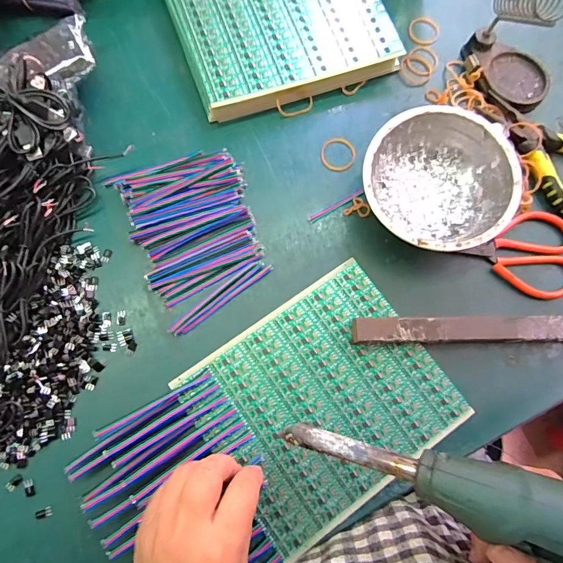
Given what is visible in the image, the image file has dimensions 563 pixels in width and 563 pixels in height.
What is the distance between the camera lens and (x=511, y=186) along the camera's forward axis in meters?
0.343

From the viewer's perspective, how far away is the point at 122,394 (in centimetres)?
30.9

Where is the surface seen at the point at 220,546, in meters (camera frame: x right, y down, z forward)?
(-0.036, 0.154, 0.217)

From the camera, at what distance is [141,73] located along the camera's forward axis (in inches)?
15.55

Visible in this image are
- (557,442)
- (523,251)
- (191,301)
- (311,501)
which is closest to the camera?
(311,501)

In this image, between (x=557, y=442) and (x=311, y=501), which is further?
(x=557, y=442)

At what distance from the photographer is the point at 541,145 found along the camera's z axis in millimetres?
387

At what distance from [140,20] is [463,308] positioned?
0.430 metres

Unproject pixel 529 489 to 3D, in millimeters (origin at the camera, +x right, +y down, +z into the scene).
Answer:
(125, 106, 199)

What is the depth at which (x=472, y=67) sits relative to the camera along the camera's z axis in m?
0.413

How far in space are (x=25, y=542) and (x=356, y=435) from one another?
0.264 m

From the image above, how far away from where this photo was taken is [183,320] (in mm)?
327

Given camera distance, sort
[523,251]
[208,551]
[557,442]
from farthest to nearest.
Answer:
[557,442] → [523,251] → [208,551]

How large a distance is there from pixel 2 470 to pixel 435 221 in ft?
1.365

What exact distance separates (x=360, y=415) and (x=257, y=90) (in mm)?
307

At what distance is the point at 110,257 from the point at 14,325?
93 millimetres

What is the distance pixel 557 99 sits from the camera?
1.387 ft

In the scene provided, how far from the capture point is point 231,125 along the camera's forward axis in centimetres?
38.7

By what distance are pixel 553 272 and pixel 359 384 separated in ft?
0.689

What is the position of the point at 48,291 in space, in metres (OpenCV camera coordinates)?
(-0.196, 0.008, 0.318)

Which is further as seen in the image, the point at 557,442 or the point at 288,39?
the point at 557,442

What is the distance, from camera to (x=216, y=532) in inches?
8.68
